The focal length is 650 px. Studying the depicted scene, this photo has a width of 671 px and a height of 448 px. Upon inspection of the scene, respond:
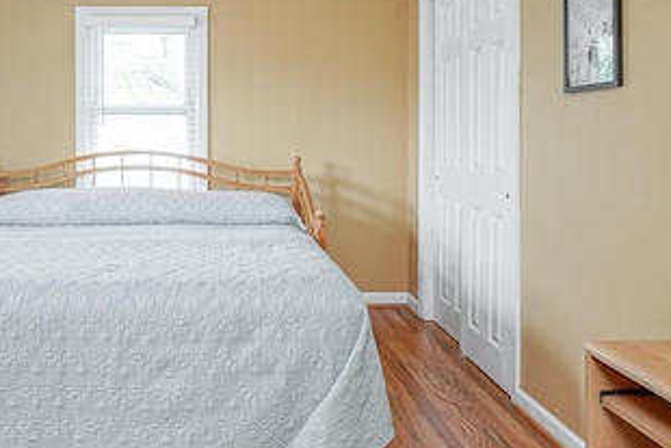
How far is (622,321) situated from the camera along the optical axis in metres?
2.42

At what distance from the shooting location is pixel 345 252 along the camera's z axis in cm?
458

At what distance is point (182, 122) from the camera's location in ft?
13.9

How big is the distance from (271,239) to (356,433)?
1.06 metres

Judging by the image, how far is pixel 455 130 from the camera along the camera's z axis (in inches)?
150

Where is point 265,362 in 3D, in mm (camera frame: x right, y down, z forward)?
(-256, 466, 2305)

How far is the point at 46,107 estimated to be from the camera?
4.06 meters

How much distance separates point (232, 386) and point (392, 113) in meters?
2.65

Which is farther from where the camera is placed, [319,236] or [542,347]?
[319,236]

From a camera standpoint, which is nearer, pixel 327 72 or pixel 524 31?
pixel 524 31

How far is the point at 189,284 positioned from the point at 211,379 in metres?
0.33

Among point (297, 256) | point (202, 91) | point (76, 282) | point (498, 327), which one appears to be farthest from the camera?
point (202, 91)

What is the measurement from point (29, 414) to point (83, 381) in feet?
0.70

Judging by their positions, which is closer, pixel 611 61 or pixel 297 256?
pixel 611 61

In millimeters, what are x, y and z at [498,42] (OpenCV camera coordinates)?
(770, -886, 3188)

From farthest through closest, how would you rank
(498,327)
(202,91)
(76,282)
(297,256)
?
(202,91) > (498,327) > (297,256) > (76,282)

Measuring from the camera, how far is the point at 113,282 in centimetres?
230

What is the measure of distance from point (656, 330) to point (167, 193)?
99.4 inches

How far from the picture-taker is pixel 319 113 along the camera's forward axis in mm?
4378

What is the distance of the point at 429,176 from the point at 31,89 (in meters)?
2.67

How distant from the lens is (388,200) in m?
4.57

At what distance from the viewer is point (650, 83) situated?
2.18 m

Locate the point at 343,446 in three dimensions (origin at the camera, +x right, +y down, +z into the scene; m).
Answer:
(0.01, 0.75, 2.38)
